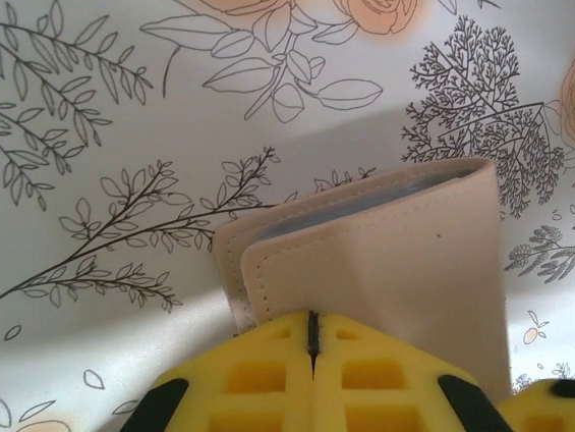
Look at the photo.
From the wrist camera view, is the card holder @ (x=393, y=251) on the gripper's left side? (yes/no)

No

To have my jaws aim straight at the card holder @ (x=393, y=251), which way in my camera view: up or down?

up

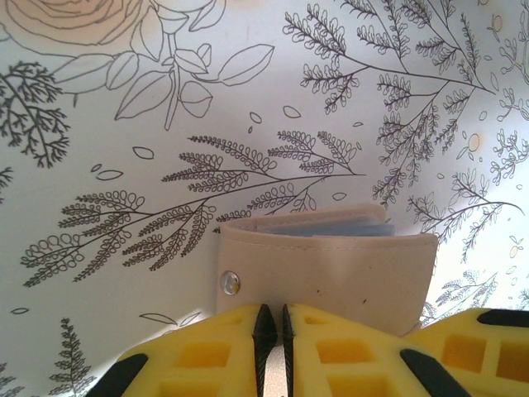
From the wrist camera view, is the card holder @ (x=339, y=260) on the gripper's left side? (yes/no)

No

To have my jaws aim straight at the card holder @ (x=339, y=260), which way in my camera view: up or down?

up

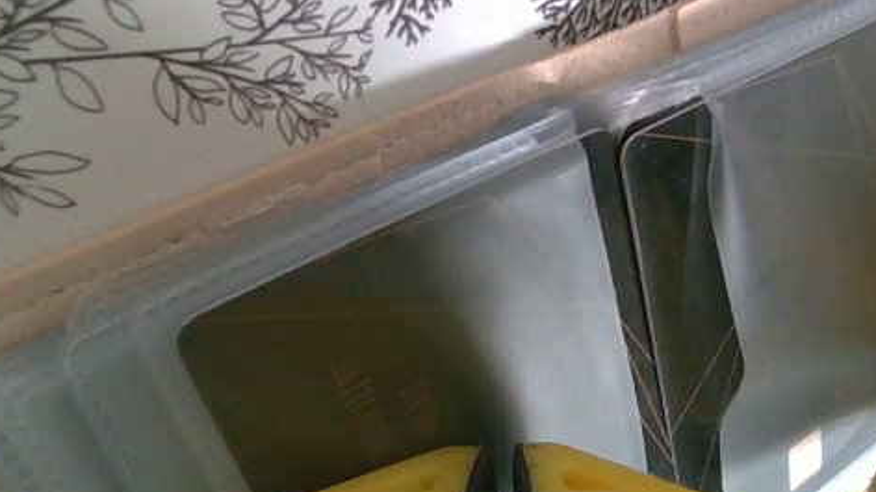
To have my jaws aim straight at the card holder @ (x=539, y=283), which way in my camera view: up or down?

up

